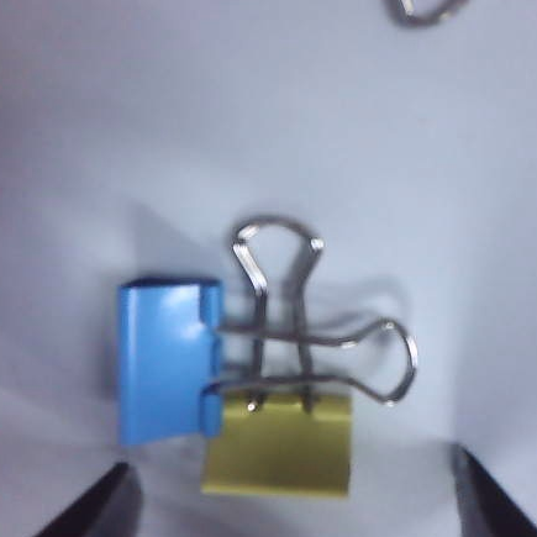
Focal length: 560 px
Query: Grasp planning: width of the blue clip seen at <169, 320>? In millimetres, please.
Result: About 16 millimetres.
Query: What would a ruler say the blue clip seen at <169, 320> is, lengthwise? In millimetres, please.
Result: About 26 millimetres.
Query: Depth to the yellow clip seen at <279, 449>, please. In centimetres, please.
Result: About 9.6 centimetres.
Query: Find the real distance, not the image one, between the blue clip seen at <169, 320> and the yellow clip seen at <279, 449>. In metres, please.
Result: About 0.029 metres.
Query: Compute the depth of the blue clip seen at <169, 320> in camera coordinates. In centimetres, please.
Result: About 9.0 centimetres.
